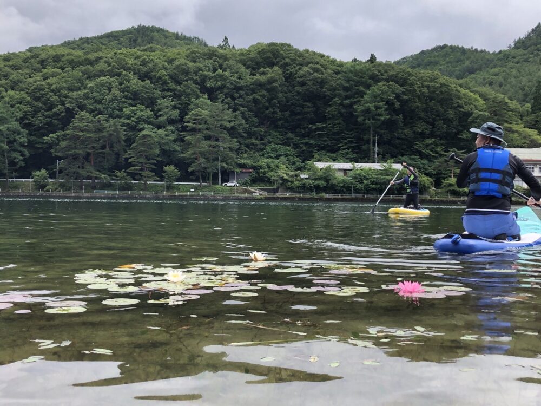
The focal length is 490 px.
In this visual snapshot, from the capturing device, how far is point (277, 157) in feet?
222

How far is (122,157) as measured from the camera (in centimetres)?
6347

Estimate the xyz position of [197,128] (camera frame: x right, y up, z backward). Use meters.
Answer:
(-9.39, 9.60, -62.75)

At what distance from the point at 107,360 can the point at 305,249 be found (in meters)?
5.59

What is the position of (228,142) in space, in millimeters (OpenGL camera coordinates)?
(-5383, 7814, -62906)

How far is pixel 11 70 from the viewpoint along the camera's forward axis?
260 ft

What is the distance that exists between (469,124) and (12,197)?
56.6m

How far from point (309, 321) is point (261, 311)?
1.46 feet

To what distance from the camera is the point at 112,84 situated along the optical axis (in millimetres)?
71688

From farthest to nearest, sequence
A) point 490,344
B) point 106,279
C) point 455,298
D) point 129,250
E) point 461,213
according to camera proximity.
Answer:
point 461,213 → point 129,250 → point 106,279 → point 455,298 → point 490,344

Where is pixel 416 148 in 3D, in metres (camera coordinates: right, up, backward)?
(19.70, 7.42, -66.19)

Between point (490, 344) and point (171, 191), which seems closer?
point (490, 344)

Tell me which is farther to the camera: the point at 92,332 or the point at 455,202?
the point at 455,202

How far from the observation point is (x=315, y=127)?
72562 millimetres

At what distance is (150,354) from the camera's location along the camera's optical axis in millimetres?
2652

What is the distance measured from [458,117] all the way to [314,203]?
38.2 metres

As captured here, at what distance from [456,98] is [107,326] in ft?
243

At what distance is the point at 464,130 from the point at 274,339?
71248 millimetres

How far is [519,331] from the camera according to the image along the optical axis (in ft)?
10.3

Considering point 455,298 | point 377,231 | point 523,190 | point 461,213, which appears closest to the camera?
point 455,298

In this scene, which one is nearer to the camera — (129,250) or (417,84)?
(129,250)

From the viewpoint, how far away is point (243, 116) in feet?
237

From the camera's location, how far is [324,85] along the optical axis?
2968 inches
